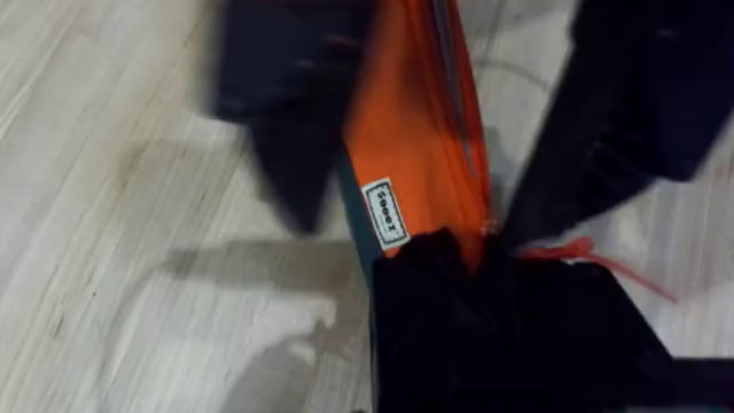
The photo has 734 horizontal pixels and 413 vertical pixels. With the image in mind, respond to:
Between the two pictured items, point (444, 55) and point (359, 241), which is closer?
point (444, 55)

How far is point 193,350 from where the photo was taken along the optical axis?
0.797ft

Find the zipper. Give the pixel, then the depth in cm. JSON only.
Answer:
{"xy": [460, 103], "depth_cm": 18.9}

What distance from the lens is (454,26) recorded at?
196 mm

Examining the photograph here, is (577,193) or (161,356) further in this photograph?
(161,356)

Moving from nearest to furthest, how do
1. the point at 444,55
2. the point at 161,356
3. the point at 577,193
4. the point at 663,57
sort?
1. the point at 663,57
2. the point at 577,193
3. the point at 444,55
4. the point at 161,356

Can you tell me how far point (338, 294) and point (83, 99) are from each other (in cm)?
20.5

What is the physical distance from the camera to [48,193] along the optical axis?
9.93 inches

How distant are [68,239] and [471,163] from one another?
23.5 cm

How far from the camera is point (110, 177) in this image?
0.258m

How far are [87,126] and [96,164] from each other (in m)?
0.026

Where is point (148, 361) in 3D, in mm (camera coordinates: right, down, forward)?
(-123, 86, 239)

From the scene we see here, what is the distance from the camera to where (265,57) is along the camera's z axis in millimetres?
88

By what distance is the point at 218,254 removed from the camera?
0.840 feet

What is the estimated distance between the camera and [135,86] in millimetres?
272

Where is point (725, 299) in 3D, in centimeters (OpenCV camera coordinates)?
(25.0, 6.2, 28.9)

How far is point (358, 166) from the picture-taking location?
0.209 meters

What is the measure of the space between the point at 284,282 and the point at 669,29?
0.712ft
